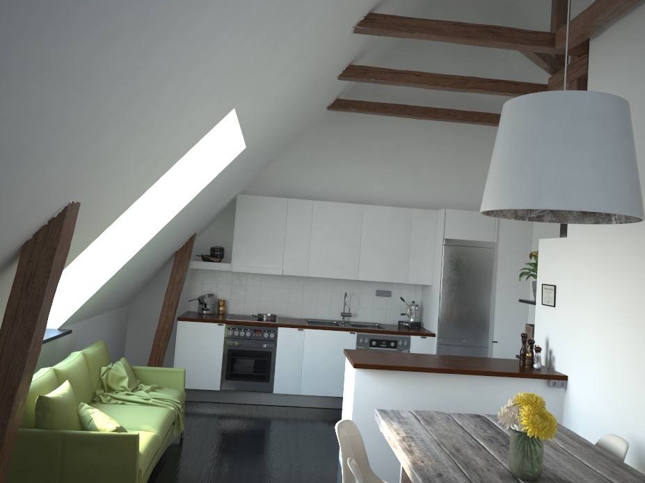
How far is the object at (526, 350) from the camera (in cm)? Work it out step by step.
Opposite edges: (526, 333), (523, 367)
True size ≈ 28.7 cm
Size in pixels = √((526 - 523)² + (367 - 333)²) = 34 px
Focal length ≈ 620 px
Depth = focal length · true size / size in pixels = 620 · 28.7 / 34 = 523.4 cm
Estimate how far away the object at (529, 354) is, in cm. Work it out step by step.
Opposite edges: (531, 343), (528, 368)
True size ≈ 20.4 cm
Size in pixels = √((531 - 528)² + (368 - 343)²) = 25 px
Depth = focal length · true size / size in pixels = 620 · 20.4 / 25 = 505.9 cm
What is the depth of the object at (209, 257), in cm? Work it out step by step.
Opposite edges: (195, 255), (220, 260)
True size ≈ 30.8 cm
Size in pixels = √((220 - 195)² + (260 - 255)²) = 25 px
Depth = focal length · true size / size in pixels = 620 · 30.8 / 25 = 763.8 cm
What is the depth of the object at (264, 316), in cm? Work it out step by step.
Opposite edges: (251, 315), (277, 316)
True size ≈ 29.9 cm
Size in pixels = √((277 - 251)² + (316 - 315)²) = 26 px
Depth = focal length · true size / size in pixels = 620 · 29.9 / 26 = 713.0 cm
